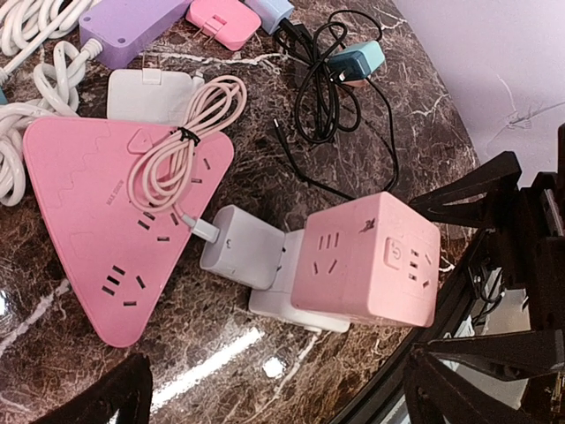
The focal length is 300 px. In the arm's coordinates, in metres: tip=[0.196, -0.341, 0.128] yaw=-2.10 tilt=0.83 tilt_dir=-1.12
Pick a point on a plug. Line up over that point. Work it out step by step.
Plug: pixel (354, 64)
Spot straight below the gripper: (190, 330)
Error right in the picture ≈ 0.118 m
Error up in the picture ≈ 0.222 m
Picture right, in the arm's axes = (cos(yaw), sin(yaw)) = (cos(-2.10), sin(-2.10)) = (-0.505, -0.863)
Picture up, in the arm's axes = (-sin(yaw), cos(yaw)) = (0.863, -0.505)
Move = error right × picture right + error up × picture up = 0.118 × (-0.505, -0.863) + 0.222 × (0.863, -0.505) = (0.132, -0.214) m
Target = tip + move = (0.196, -0.341) + (0.132, -0.214) = (0.328, -0.555) m
Distance to move = √(0.132² + (-0.214)²) = 0.251 m
Lined up to begin with (within 0.02 m)? 0.251 ≥ 0.02, so no
